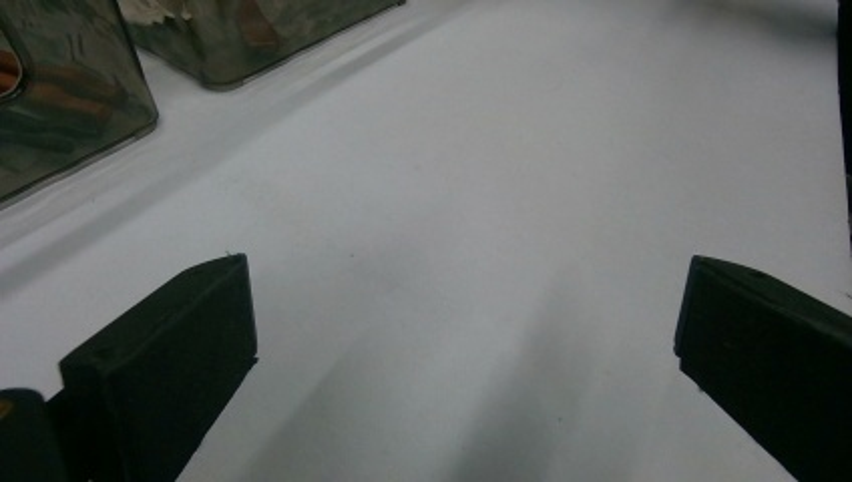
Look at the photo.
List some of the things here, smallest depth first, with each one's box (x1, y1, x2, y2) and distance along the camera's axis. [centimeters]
transparent plastic container: [0, 0, 157, 205]; 13.8 cm
transparent plastic container: [119, 0, 404, 90]; 17.8 cm

